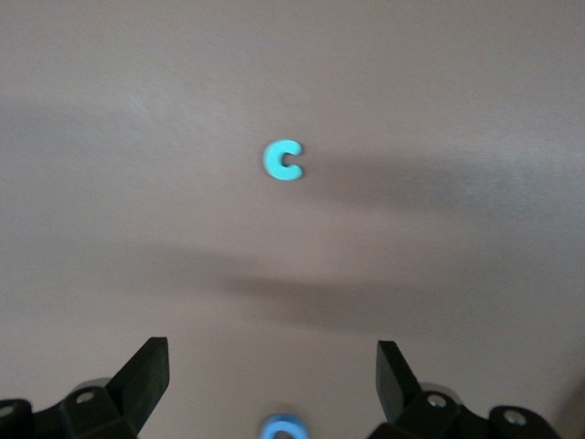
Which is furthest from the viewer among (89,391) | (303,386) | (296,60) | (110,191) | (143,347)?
(303,386)

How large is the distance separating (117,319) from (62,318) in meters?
0.041

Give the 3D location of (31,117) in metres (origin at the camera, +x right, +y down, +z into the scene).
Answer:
(-0.171, -0.069, 0.228)

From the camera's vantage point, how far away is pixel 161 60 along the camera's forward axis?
8.58 inches

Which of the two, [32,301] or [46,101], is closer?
[46,101]

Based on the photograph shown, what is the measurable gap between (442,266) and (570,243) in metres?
0.083

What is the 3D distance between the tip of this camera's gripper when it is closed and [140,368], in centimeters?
6.1

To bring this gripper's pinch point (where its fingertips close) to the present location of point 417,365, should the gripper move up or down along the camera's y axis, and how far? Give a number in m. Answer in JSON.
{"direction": "down", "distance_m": 0.038}

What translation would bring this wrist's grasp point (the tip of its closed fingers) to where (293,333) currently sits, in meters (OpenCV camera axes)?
(0.009, 0.015, 0.085)

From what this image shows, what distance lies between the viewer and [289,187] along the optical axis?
0.753 ft

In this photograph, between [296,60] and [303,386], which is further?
[303,386]

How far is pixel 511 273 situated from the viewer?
23.5 centimetres

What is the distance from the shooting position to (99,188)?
23.5 centimetres

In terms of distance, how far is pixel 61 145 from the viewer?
0.756 ft

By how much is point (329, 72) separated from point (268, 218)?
98 mm

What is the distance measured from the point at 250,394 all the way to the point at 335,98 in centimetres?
21.5

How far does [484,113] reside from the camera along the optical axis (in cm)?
21.6

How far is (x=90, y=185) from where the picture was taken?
23.5cm

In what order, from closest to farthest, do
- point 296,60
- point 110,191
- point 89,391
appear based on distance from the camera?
point 89,391, point 296,60, point 110,191

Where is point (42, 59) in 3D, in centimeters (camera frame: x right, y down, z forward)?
(-15.9, -10.3, 22.1)

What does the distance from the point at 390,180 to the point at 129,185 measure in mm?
171

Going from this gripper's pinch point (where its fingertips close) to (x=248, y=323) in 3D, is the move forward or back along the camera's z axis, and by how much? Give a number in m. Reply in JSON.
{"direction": "forward", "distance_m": 0.085}

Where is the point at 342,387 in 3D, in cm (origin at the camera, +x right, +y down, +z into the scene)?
(3.4, 11.9, 25.6)

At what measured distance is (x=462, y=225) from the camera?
230mm

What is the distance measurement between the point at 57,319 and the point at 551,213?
0.347 metres

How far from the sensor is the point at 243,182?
230 mm

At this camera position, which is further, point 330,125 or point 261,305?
point 261,305
